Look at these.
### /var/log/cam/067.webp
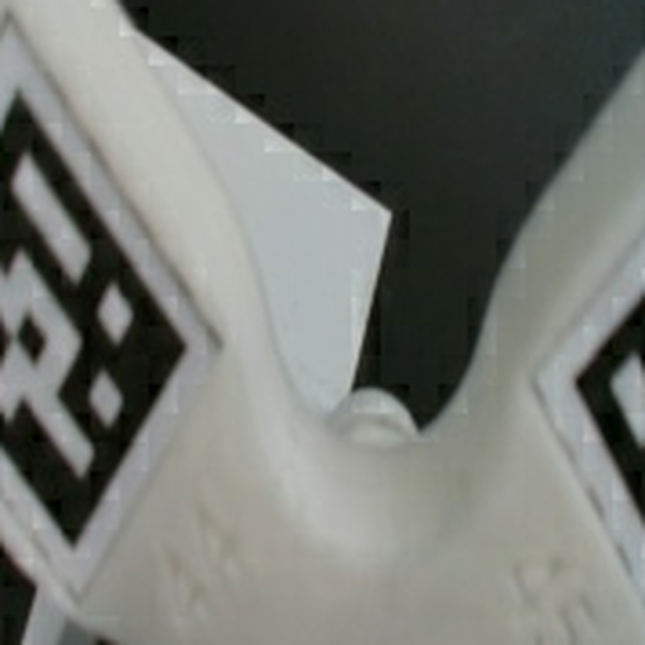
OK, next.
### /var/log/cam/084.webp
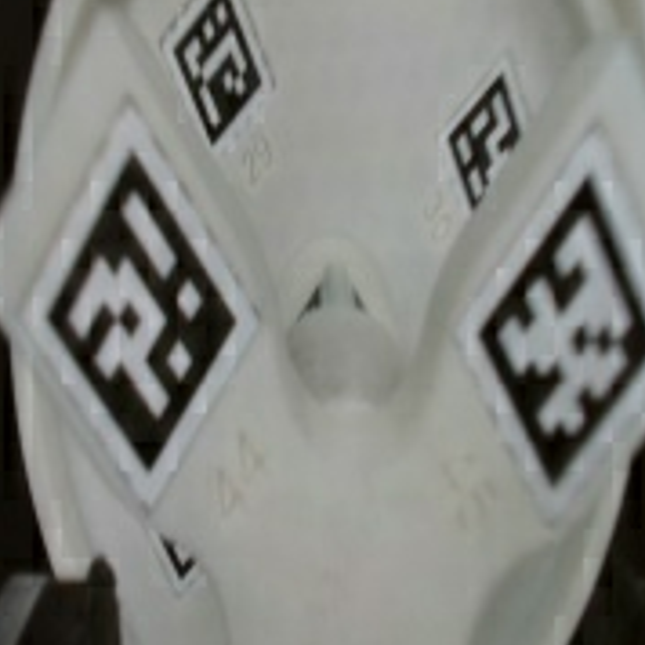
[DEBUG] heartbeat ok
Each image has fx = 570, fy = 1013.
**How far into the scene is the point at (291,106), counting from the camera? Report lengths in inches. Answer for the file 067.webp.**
The camera is separated from the point at (291,106) by 4.6 inches.

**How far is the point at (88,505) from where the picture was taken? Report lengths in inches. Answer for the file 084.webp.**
The distance between the camera and the point at (88,505) comes out to 7.9 inches.

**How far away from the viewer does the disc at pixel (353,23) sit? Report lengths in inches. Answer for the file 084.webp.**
The z-distance from the camera to the disc at pixel (353,23) is 7.0 inches.

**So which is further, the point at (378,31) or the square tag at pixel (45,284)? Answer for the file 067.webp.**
Ranking the point at (378,31) and the square tag at pixel (45,284) by depth, the farther comes out as the point at (378,31).

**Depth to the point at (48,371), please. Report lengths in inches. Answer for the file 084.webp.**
The estimated depth of the point at (48,371) from the camera is 3.4 inches.

